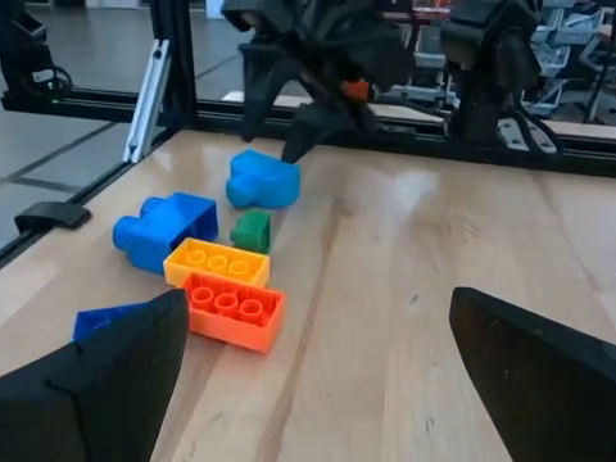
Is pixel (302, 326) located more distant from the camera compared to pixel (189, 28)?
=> no
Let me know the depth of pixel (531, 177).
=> 0.463 metres
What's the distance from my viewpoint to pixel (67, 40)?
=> 3.987 metres
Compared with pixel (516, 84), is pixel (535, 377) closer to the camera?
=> yes
